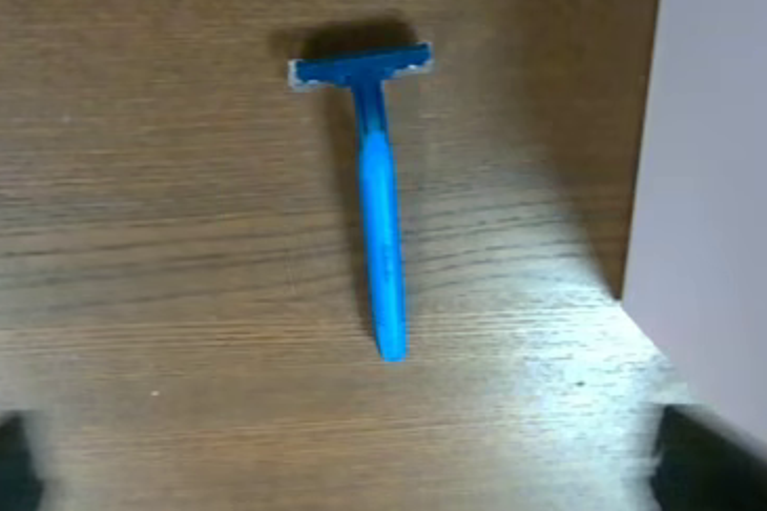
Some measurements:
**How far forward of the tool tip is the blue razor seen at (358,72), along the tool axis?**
Looks like 129 millimetres.

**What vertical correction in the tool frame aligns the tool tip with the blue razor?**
18 millimetres up in the wrist view.

